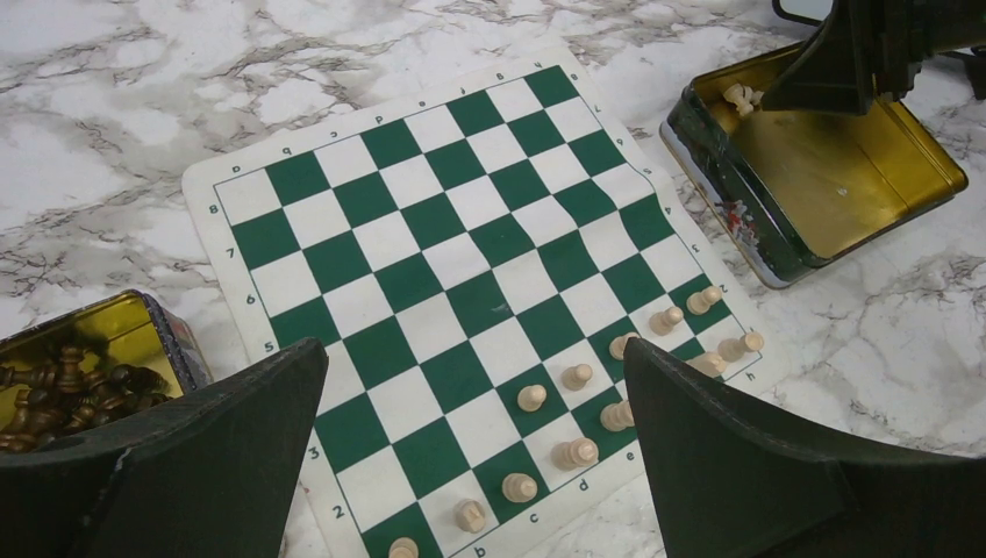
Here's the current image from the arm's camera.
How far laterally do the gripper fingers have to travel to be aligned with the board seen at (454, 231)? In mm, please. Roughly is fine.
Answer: left 23
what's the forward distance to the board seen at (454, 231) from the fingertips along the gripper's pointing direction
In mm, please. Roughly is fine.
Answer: 186
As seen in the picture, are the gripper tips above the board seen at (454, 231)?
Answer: no
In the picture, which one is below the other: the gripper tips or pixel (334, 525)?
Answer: pixel (334, 525)
